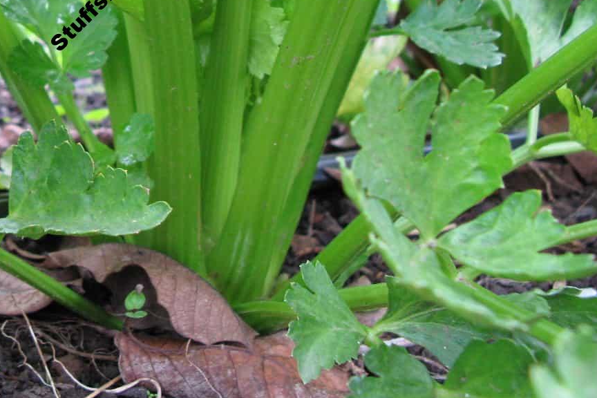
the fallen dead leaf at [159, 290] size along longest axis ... 92 mm
